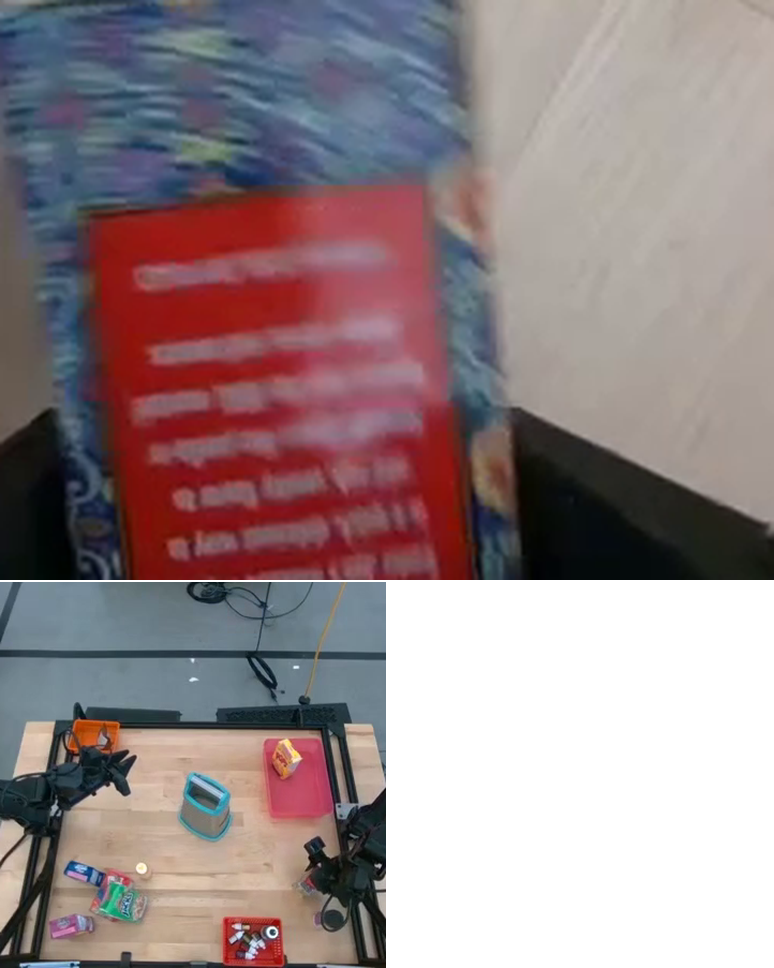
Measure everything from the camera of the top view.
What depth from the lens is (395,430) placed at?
3.06 inches

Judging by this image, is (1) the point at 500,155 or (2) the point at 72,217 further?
(1) the point at 500,155

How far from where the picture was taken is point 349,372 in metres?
0.076

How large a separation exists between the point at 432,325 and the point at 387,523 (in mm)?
15

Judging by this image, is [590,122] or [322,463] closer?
[322,463]

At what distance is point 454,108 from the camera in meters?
0.079

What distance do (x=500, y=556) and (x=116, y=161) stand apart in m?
0.043

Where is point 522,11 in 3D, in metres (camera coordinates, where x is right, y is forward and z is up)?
(0.020, 0.158, 0.042)

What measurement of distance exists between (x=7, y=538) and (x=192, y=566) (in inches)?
0.57

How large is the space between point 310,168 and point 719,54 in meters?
0.111

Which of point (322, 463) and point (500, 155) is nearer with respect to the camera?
point (322, 463)

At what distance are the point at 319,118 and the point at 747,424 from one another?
0.115 m

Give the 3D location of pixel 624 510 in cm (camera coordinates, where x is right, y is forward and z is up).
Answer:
(1.8, 8.4, -1.7)

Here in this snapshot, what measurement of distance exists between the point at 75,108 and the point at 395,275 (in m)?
0.027

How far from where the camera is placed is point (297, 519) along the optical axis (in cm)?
7.5

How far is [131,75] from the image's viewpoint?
0.071m

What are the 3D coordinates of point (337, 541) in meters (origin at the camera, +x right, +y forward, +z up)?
(-0.004, 0.077, -0.019)

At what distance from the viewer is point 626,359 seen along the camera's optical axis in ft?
0.534

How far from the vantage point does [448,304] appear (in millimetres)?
79

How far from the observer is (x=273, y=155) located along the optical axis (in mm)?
74

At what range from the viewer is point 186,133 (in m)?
0.072
